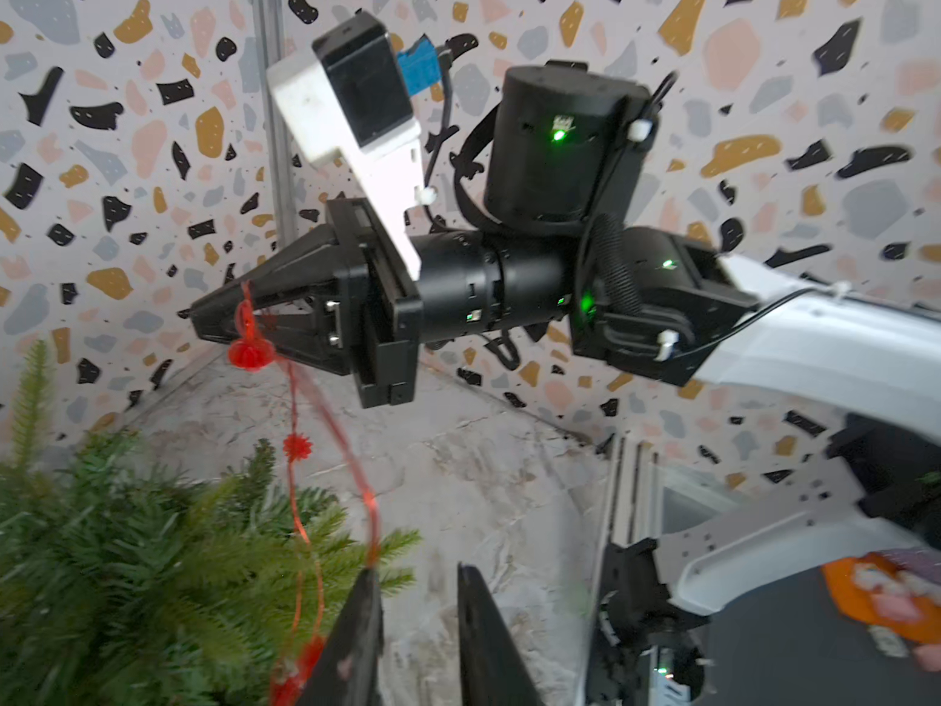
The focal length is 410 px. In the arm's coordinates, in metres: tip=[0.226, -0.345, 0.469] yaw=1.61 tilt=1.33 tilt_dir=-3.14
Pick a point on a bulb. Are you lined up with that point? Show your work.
Bulb: pixel (251, 353)
Going straight down, the gripper lands: below the image
Gap right in the image ~ -0.079 m
Gap up in the image ~ 0.113 m
Image right, in the arm's axes = (cos(yaw), sin(yaw)) = (cos(1.61), sin(1.61)) = (-0.039, 0.999)
Image up, in the arm's axes = (-sin(yaw), cos(yaw)) = (-0.999, -0.039)
Move = gap right * image right + gap up * image up = -0.079 * (-0.039, 0.999) + 0.113 * (-0.999, -0.039) = (-0.110, -0.083) m
Goal = tip + move = (0.226, -0.345) + (-0.110, -0.083) = (0.116, -0.428) m
Length of the move = sqrt((-0.110)**2 + (-0.083)**2) = 0.138 m
Lined up (within 0.02 m)? 0.138 >= 0.02, so no
